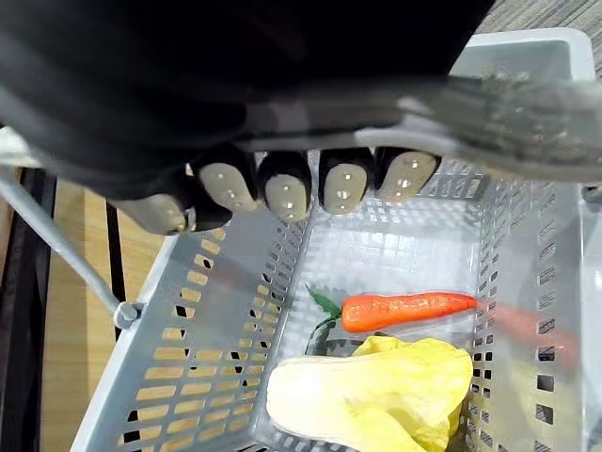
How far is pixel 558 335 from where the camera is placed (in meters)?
0.132

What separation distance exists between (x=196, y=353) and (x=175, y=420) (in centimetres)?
5.2

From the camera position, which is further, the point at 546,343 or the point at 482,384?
the point at 482,384

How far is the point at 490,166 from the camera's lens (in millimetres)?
67

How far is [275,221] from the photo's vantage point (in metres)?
0.311

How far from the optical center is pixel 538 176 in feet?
0.214

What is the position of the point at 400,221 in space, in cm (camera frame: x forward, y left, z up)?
(35.4, -13.3, 1.9)

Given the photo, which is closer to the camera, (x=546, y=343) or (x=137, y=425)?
(x=546, y=343)

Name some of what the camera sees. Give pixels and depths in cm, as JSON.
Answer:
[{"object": "basket handle", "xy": [508, 117], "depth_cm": 5.8}]

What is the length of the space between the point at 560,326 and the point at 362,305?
0.626 ft

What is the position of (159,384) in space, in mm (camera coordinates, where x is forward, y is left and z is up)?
(210, 99, -109)

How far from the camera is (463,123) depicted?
2.37 inches

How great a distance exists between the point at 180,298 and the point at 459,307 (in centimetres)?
26.3

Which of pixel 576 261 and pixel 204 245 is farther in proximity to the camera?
pixel 204 245

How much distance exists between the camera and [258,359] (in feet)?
1.046

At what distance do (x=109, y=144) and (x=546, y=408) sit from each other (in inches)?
8.30

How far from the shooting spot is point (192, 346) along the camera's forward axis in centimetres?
23.4

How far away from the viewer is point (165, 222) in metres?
0.089
